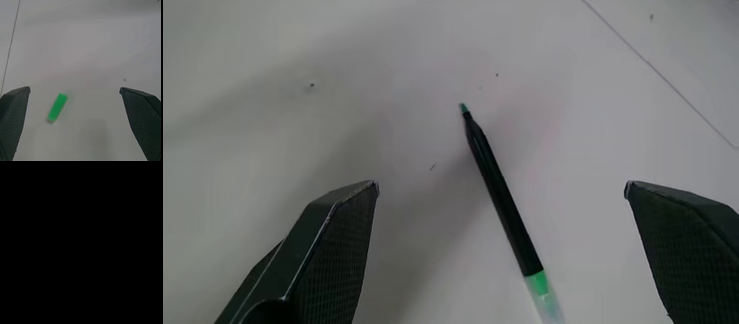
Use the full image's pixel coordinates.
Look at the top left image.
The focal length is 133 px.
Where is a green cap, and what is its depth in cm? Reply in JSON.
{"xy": [57, 106], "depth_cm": 15.0}
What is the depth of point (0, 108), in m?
0.066
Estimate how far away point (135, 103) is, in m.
0.083
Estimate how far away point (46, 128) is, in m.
0.140
